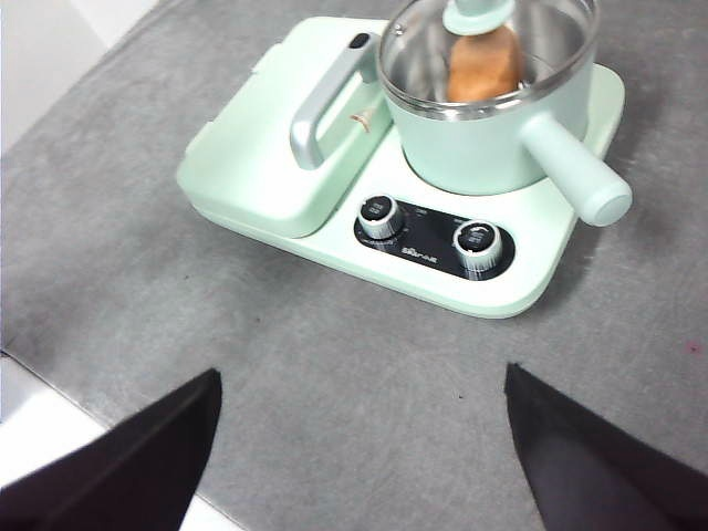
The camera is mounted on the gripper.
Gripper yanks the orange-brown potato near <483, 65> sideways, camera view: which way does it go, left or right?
left
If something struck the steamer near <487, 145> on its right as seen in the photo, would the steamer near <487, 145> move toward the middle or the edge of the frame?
the middle
